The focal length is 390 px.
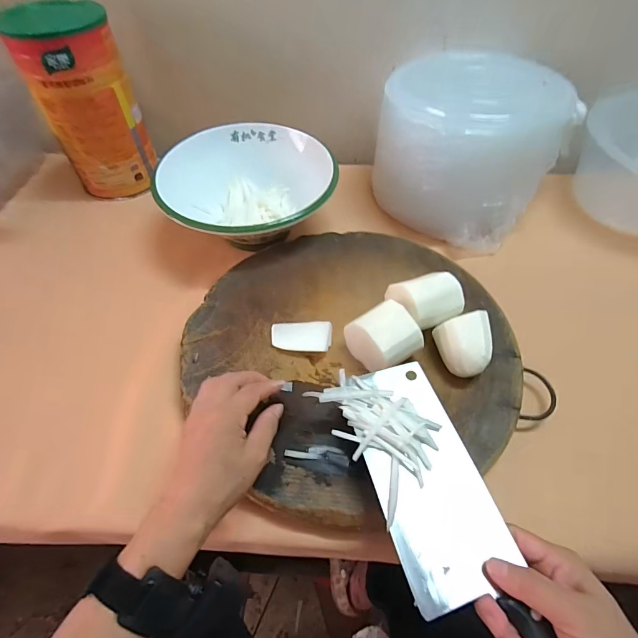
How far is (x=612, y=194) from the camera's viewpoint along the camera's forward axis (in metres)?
0.593

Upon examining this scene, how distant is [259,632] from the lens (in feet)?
2.788

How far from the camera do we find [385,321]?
371 millimetres

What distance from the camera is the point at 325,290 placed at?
47.2 cm

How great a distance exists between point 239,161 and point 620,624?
2.120 feet

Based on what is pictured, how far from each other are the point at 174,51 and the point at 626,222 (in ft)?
2.661

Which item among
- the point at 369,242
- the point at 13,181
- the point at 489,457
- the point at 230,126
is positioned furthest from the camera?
the point at 13,181

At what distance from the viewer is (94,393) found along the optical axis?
0.427 metres

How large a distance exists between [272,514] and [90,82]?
57.3 cm

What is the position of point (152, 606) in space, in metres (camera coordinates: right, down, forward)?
(-0.111, 0.193, 0.252)

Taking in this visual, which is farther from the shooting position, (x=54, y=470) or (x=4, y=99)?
(x=4, y=99)

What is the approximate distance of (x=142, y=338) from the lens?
0.473 metres

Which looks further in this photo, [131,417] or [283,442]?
[131,417]

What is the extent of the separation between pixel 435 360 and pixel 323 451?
15.1 centimetres

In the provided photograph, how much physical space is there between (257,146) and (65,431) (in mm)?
460

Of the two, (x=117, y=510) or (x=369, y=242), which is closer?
(x=117, y=510)

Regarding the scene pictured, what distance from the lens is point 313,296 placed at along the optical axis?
1.528ft

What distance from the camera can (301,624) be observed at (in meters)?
0.855

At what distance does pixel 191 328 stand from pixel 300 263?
156mm

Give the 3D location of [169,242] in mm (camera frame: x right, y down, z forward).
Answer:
(-220, -111, 582)

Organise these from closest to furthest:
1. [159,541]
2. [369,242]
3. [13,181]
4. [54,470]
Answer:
[159,541] < [54,470] < [369,242] < [13,181]

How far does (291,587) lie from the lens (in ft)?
2.930

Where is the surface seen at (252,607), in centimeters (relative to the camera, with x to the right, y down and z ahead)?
(-15.6, 67.2, 87.1)
